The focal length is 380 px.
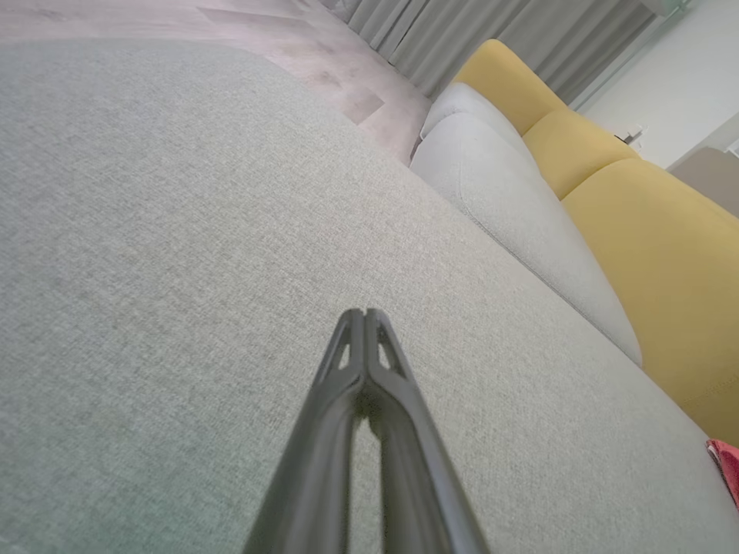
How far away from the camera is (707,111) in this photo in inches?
66.39

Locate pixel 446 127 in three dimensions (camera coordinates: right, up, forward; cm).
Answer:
(27.0, 52.4, 133.5)

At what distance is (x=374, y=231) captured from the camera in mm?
275

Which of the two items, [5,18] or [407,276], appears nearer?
[407,276]

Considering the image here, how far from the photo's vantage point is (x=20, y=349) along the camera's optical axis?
0.115m

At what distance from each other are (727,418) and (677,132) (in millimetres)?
1642

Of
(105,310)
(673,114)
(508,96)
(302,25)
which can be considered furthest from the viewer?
(508,96)

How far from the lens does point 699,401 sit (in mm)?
704

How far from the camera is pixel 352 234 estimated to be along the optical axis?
10.08 inches

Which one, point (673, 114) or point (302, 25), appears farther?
point (302, 25)

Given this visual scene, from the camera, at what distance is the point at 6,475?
98 millimetres

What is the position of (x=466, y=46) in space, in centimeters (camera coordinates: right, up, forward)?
(82.7, 196.2, 324.1)

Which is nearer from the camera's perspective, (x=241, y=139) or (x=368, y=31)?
(x=241, y=139)

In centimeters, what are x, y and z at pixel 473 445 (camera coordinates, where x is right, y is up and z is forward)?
(5.7, -9.2, 20.2)

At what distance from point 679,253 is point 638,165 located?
1.974 feet

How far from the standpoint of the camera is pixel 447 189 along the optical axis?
0.738 m

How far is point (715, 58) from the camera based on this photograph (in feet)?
6.255

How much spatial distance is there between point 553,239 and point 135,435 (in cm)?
81.6

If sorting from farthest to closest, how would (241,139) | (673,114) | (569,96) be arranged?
(569,96) > (673,114) > (241,139)

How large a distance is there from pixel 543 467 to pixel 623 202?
4.394 feet

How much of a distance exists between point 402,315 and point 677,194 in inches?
50.87

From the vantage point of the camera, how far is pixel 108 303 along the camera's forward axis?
0.138 m

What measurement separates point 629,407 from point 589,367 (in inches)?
2.25
